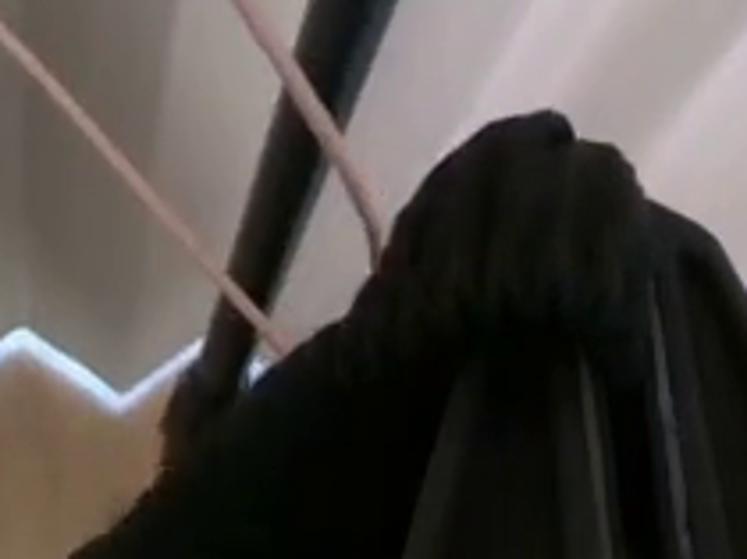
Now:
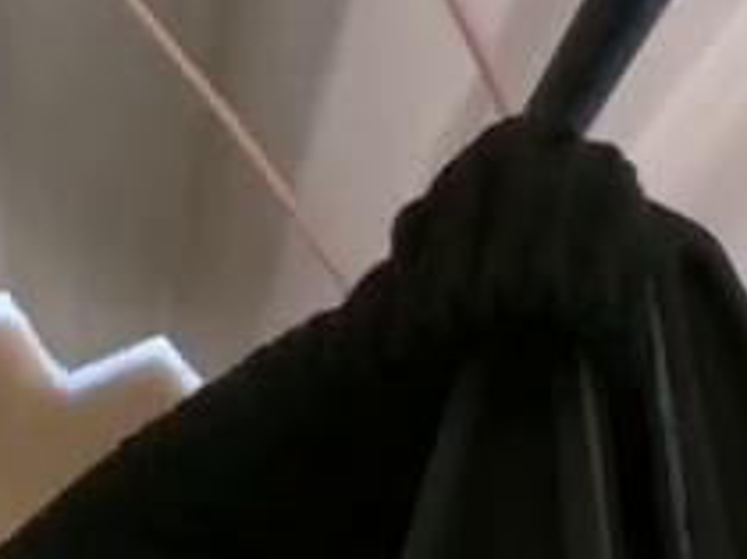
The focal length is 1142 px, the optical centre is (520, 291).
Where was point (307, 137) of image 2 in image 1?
[150, 110]
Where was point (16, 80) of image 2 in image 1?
out of view
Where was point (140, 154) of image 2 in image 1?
out of view
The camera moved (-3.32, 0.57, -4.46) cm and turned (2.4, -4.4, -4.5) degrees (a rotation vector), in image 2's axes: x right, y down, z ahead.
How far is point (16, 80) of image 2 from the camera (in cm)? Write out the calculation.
Match in image 1: out of view, so can't triangulate
Estimated depth ≈ 99.7 cm
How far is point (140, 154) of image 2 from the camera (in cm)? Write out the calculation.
Match in image 1: out of view, so can't triangulate
Estimated depth ≈ 108.1 cm
